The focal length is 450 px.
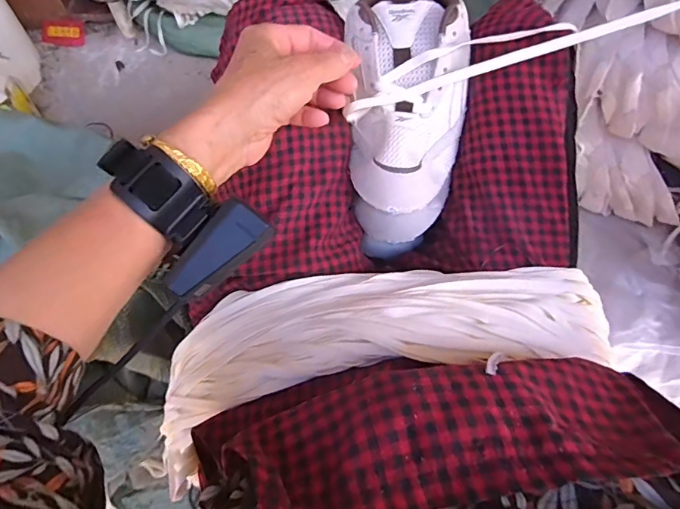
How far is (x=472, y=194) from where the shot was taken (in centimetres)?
41.0

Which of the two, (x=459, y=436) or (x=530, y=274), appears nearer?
(x=459, y=436)

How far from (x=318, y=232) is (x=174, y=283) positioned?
0.153 m

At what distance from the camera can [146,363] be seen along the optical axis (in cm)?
47.3

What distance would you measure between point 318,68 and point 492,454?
9.60 inches

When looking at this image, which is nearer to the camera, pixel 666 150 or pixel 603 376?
pixel 603 376

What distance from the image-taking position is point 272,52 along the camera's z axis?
11.40 inches

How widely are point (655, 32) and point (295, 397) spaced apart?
72.3 centimetres

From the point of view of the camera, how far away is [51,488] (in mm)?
206

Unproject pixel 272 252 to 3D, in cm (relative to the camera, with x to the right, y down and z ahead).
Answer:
(-5.8, -0.3, 38.4)

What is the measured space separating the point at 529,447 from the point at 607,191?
705 mm

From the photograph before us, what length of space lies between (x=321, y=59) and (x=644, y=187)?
0.708 meters

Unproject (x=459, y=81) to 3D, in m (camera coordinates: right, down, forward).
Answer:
(0.106, -0.156, 0.396)

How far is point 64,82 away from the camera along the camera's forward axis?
0.896 m

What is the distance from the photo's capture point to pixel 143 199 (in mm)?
245

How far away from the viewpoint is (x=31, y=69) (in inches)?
34.24

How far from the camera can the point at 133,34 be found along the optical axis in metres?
0.897

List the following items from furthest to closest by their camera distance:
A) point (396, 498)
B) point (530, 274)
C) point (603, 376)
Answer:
point (530, 274) → point (603, 376) → point (396, 498)

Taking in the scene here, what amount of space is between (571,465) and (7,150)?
0.746m

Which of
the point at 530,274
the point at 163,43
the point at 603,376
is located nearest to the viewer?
the point at 603,376

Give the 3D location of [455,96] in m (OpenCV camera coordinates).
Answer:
(0.104, -0.143, 0.399)

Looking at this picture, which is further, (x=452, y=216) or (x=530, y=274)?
(x=452, y=216)

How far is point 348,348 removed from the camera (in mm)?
321
